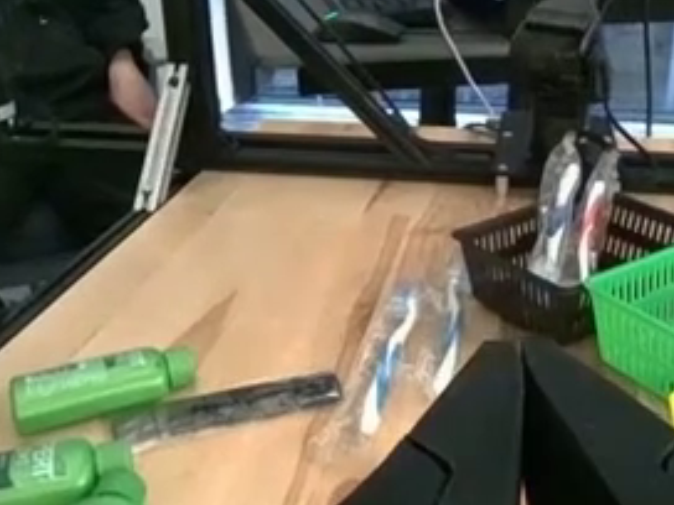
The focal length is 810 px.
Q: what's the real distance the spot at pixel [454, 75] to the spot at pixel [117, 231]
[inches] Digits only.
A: 22.1
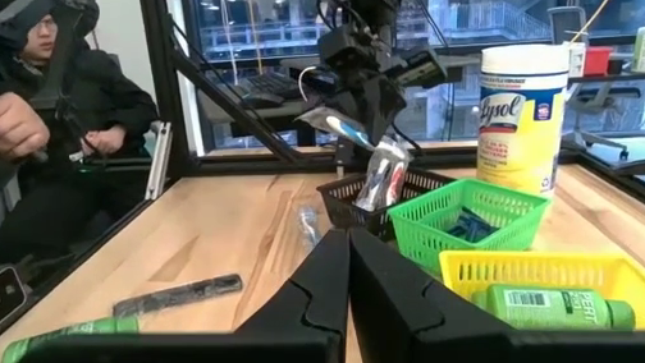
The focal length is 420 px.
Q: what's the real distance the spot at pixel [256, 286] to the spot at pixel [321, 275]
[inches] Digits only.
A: 15.1
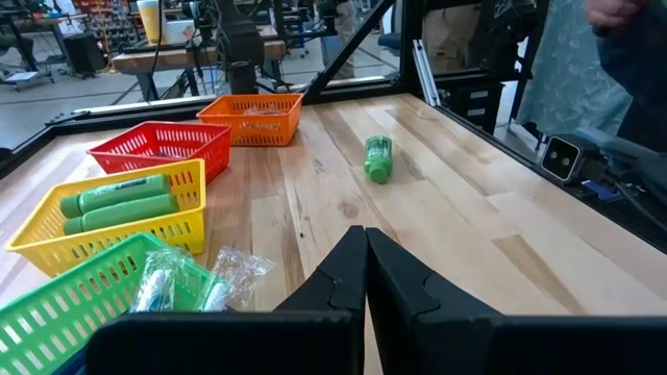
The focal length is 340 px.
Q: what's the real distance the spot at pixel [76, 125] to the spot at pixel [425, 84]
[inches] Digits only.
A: 32.9
